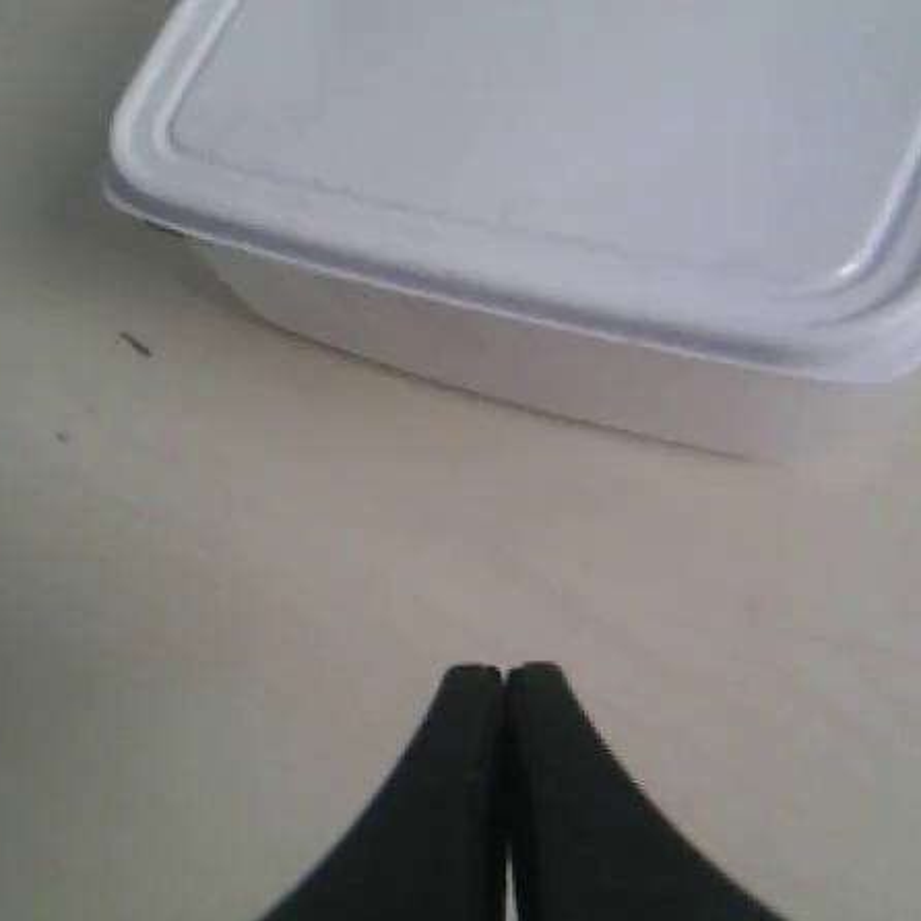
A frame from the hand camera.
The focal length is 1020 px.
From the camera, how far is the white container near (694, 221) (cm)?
about 19 centimetres
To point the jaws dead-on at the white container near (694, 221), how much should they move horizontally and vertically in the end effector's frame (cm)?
right by 4 centimetres and up by 5 centimetres
